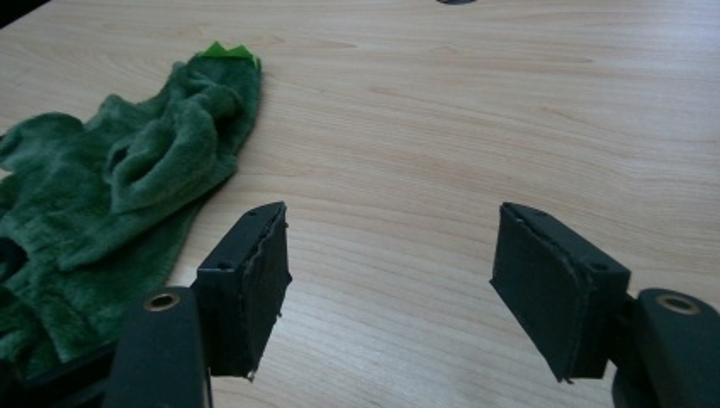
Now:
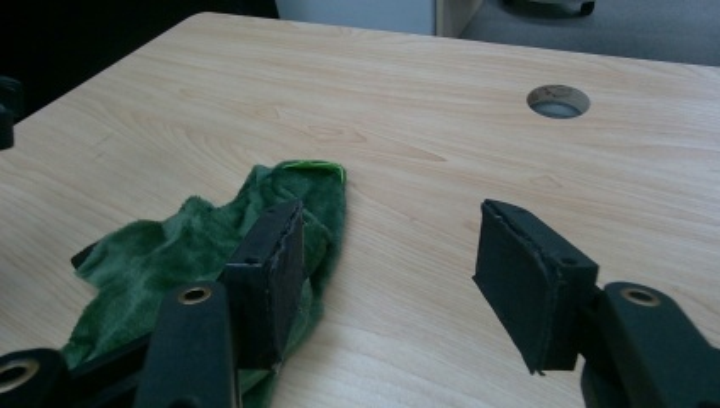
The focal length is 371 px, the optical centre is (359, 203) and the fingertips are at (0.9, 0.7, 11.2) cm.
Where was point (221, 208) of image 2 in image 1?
[141, 103]
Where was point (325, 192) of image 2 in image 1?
[238, 73]
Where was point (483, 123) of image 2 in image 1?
[391, 15]
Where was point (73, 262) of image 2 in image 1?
out of view
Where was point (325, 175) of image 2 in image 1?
[238, 60]
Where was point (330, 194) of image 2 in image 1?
[243, 74]
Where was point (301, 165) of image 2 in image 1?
[215, 53]
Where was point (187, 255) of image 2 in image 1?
[106, 138]
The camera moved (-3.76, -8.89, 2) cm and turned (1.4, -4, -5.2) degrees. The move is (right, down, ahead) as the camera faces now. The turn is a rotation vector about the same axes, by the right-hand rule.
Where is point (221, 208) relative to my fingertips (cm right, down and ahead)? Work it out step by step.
Match in image 1: (141, 103)
Lens distortion: small
Corrected for the turn = (141, 103) rotated by (-1.4, 4, 5.2) degrees = (185, 99)
Parallax in y = 99 − 208 = -109 px
Pixels from centre = 99 − 203 = -104 px
Depth = (focal length × move down − pixels from centre × move ahead) ÷ parallax = (371 × (-8.89) − (-104) × 2) ÷ (-109) = (-3298.19 − (-208)) ÷ (-109) = -3090.19 ÷ (-109) = 28.4 cm
Right of the camera = (x − centre x) × depth ÷ focal length = (221 − 359) × 28.4 ÷ 371 = -10.6 cm
Down from the camera = (y − centre y) × depth ÷ focal length = (208 − 203) × 28.4 ÷ 371 = 0.4 cm
Offset = (right, down, depth) − fingertips = (-10.6, 0.4, 28.4) − (0.9, 0.7, 11.2) = (-11.5, -0.3, 17.2) cm
Would closing now pinch that exact spot? no
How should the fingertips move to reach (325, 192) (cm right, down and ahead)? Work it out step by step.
Match in image 1: (238, 73)
Lens distortion: small
Corrected for the turn = (238, 73) rotated by (-1.4, 4, 5.2) degrees = (278, 76)
Parallax in y = 76 − 192 = -116 px
Pixels from centre = 76 − 203 = -127 px
Depth = (focal length × move down − pixels from centre × move ahead) ÷ parallax = (371 × (-8.89) − (-127) × 2) ÷ (-116) = (-3298.19 − (-254)) ÷ (-116) = -3044.19 ÷ (-116) = 26.2 cm
Right of the camera = (x − centre x) × depth ÷ focal length = (325 − 359) × 26.2 ÷ 371 = -2.4 cm
Down from the camera = (y − centre y) × depth ÷ focal length = (192 − 203) × 26.2 ÷ 371 = -0.8 cm
Offset = (right, down, depth) − fingertips = (-2.4, -0.8, 26.2) − (0.9, 0.7, 11.2) = (-3.3, -1.5, 15.0) cm
Would closing now pinch that exact spot? no
